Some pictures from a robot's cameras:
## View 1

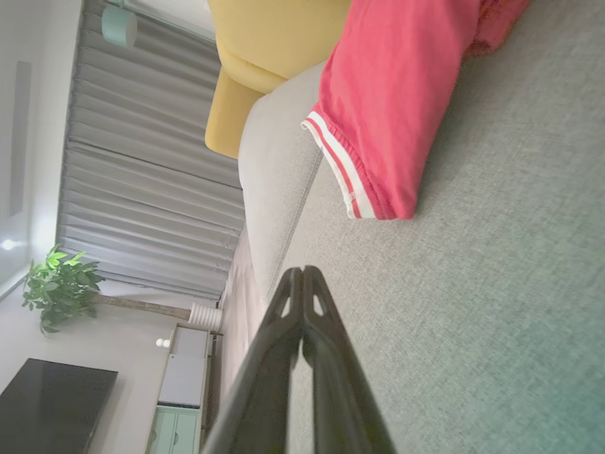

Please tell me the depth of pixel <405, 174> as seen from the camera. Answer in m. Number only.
0.18
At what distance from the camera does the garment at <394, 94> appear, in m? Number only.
0.17
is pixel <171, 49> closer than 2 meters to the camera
No.
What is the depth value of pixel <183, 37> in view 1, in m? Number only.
3.22
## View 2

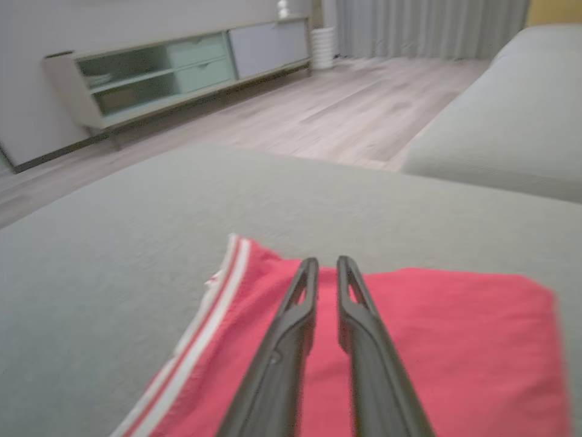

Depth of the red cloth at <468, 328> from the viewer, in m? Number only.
0.14
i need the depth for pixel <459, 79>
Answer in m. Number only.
2.28
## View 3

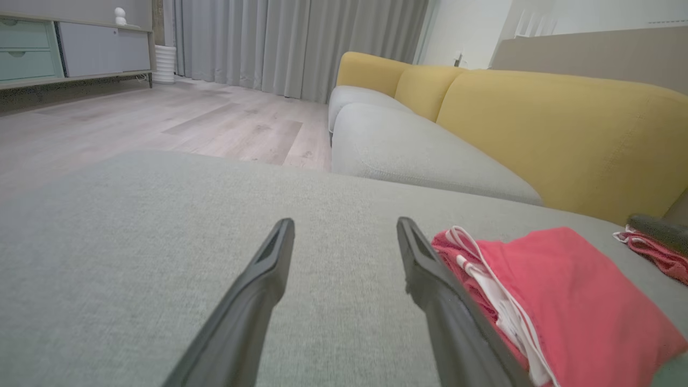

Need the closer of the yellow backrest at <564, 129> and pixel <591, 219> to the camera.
pixel <591, 219>
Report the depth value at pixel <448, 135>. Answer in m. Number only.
1.12
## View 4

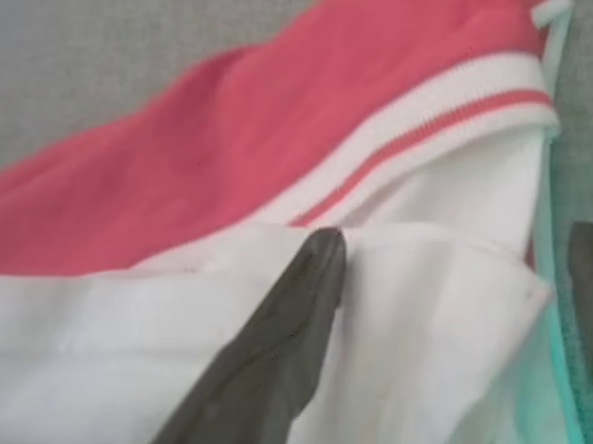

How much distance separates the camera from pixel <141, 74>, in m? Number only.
0.18
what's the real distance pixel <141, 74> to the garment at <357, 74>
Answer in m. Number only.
0.08
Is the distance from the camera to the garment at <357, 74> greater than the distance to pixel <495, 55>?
Yes.
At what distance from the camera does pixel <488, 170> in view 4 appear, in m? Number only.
0.10
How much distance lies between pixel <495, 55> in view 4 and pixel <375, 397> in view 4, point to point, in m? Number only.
0.07
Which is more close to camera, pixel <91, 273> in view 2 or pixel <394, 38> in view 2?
pixel <91, 273> in view 2
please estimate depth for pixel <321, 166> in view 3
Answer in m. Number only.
1.49
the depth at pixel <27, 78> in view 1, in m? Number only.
2.88
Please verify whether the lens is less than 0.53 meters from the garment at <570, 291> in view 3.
Yes.
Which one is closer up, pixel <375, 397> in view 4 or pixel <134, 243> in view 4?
pixel <375, 397> in view 4
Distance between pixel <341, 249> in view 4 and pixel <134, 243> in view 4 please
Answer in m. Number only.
0.07
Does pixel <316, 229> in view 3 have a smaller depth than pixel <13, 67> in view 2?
Yes.
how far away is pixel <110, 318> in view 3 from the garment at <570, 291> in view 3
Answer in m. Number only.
0.36
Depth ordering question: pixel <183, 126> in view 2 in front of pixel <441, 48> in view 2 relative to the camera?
Yes.
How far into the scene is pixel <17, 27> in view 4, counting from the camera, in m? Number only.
0.22
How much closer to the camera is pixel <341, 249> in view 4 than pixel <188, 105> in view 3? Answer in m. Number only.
2.01
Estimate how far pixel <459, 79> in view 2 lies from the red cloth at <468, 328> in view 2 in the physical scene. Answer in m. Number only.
2.72
